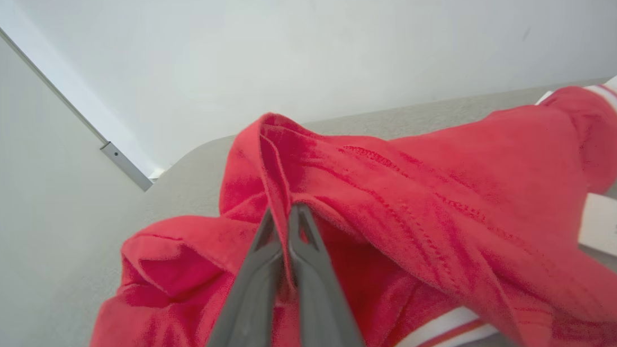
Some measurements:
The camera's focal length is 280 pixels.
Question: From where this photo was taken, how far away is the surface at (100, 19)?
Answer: 66.8 cm.

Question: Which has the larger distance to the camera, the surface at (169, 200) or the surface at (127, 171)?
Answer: The surface at (127, 171).

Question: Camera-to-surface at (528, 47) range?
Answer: 37.2 cm.

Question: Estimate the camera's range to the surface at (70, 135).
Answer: 88.1 cm.

